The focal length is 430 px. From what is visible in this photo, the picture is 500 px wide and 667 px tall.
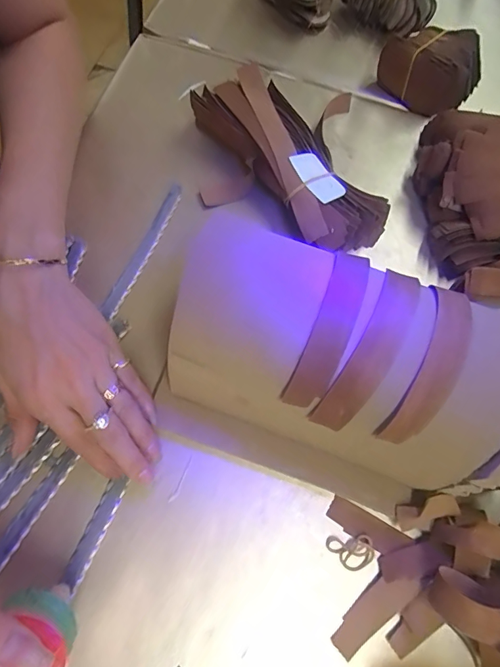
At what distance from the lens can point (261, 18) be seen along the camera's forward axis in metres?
0.447

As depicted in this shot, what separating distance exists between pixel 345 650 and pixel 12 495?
235mm

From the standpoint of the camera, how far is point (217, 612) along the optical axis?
275 mm

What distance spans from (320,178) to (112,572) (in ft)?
1.037

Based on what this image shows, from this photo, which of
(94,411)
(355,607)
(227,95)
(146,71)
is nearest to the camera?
(94,411)

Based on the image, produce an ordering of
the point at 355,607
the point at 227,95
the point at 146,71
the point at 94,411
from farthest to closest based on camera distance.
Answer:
the point at 146,71
the point at 227,95
the point at 355,607
the point at 94,411

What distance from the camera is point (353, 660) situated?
275 millimetres

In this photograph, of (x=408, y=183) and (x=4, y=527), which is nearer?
(x=4, y=527)

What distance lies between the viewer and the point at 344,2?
1.431 feet

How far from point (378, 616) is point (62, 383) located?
0.246 m

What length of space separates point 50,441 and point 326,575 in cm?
20.6

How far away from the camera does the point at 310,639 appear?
0.277 metres

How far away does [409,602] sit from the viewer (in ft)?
0.922

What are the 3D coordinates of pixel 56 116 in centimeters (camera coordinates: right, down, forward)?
(-14.1, -15.8, 30.6)

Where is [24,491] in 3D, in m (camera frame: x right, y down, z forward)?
(-0.150, 0.105, 0.287)

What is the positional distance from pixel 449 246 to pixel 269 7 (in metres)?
0.327

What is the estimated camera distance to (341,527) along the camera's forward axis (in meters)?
0.297

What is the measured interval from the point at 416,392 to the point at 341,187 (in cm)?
18.3

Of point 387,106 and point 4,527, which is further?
point 387,106

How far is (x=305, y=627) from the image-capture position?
27.9 centimetres

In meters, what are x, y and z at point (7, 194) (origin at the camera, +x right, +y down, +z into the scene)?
(-0.150, -0.086, 0.261)

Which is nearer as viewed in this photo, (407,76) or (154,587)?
(154,587)

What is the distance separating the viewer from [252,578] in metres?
0.282
